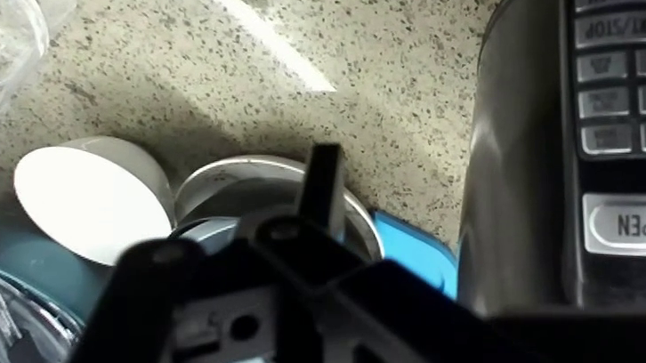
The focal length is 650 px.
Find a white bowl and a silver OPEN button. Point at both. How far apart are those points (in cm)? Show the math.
White bowl: pixel (92, 199), depth ≈ 49.7 cm
Silver OPEN button: pixel (642, 225), depth ≈ 17.9 cm
Difference across the image ≈ 30.3 cm
Depth difference = 49.7 − 17.9 = 31.8 cm
Straight-line distance = √(difference across the image² + depth difference²) = √(30.3² + 31.8²) = 43.9 cm
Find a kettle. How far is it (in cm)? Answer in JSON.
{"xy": [513, 140], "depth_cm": 28.5}
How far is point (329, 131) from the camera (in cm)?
48.8
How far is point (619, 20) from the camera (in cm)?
18.5
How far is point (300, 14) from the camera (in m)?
0.433
